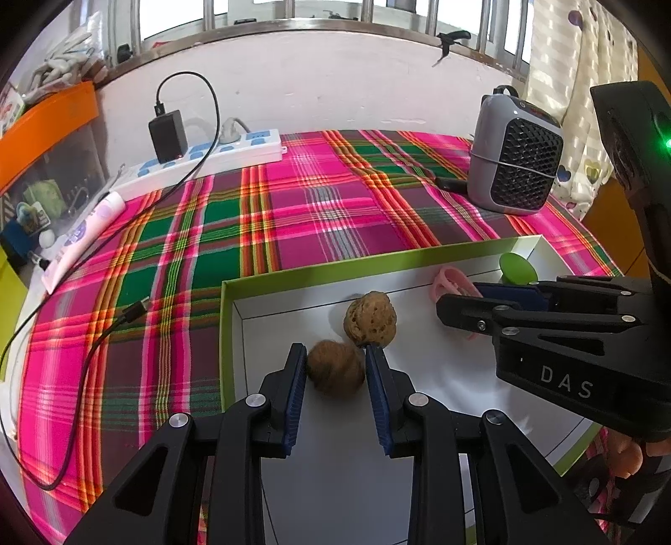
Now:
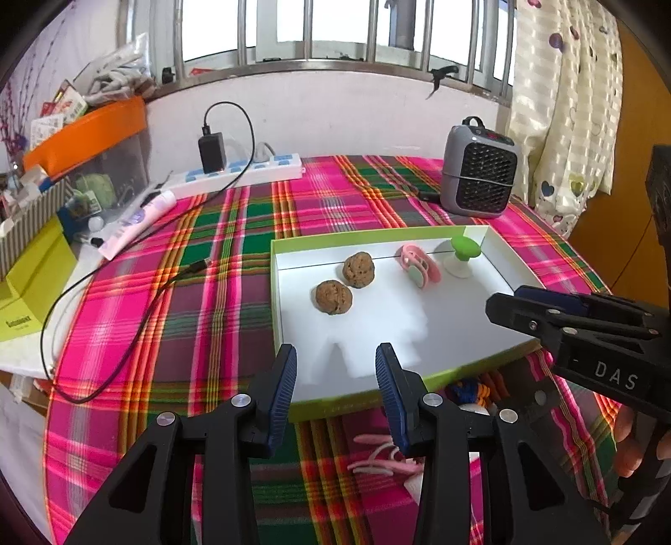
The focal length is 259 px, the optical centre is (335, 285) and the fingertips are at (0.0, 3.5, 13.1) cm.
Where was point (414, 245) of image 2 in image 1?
[453, 268]
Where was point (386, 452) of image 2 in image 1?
out of view
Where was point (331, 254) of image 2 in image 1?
[321, 290]
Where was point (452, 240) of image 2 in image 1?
[500, 259]
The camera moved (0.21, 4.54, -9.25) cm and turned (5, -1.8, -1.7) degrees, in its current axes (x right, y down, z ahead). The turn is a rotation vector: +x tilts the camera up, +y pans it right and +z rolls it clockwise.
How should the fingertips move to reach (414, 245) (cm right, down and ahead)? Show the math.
Match in image 1: (453, 268)
Lens distortion: small
Without the rotation = (453, 268) rotated by (-5, 1.8, 1.7) degrees = (463, 294)
Parallax in x = 463 − 414 = 49 px
Pixels from centre = 463 − 335 = 128 px
Depth = (focal length × move right − pixels from centre × move ahead) ÷ parallax = (259 × 0.21 − 128 × (-9.25)) ÷ 49 = (54.39 − (-1184)) ÷ 49 = 1238.39 ÷ 49 = 25.3 cm
Right of the camera ≈ 8.1 cm
Down from the camera ≈ -4.1 cm
Offset = (right, down, depth) − fingertips = (8.1, -4.1, 25.3) − (0.0, 3.5, 13.1) = (8.1, -7.6, 12.2) cm
Between the fingers? no
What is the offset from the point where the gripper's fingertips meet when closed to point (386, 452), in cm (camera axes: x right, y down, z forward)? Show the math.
Match in image 1: out of view, so can't triangulate
Depth ≈ 12.6 cm
Right of the camera ≈ 3.0 cm
Down from the camera ≈ 9.8 cm
Offset = (right, down, depth) − fingertips = (3.0, 9.8, 12.6) − (0.0, 3.5, 13.1) = (3.0, 6.3, -0.5) cm
Between the fingers? no
